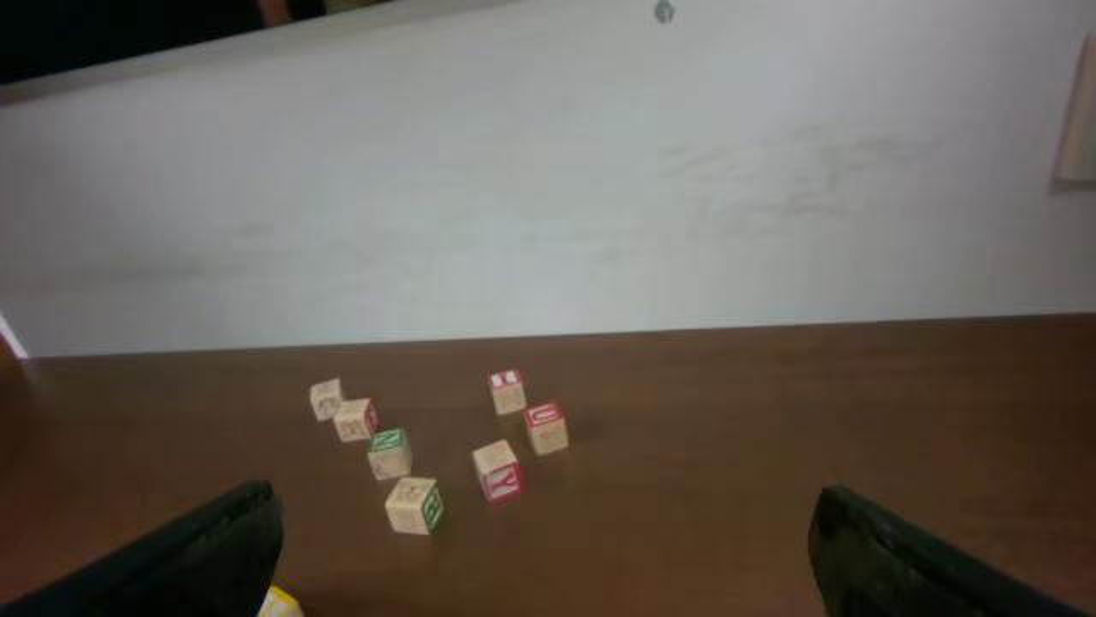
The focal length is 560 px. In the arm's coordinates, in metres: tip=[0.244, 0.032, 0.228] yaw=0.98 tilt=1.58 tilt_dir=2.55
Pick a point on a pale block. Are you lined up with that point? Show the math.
Pale block: at (413, 504)
Where the gripper would land if lowered vertically: below the picture
Error right in the picture ≈ -0.130 m
Error up in the picture ≈ 0.241 m
Picture right, in the arm's axes = (cos(yaw), sin(yaw)) = (cos(0.98), sin(0.98)) = (0.557, 0.830)
Picture up, in the arm's axes = (-sin(yaw), cos(yaw)) = (-0.830, 0.557)
Move = error right × picture right + error up × picture up = -0.130 × (0.557, 0.830) + 0.241 × (-0.830, 0.557) = (-0.272, 0.026) m
Goal = tip + move = (0.244, 0.032) + (-0.272, 0.026) = (-0.028, 0.058) m
Length of the move = √((-0.272)² + 0.026²) = 0.273 m
Lined up (within 0.02 m)? 0.273 ≥ 0.02, so no
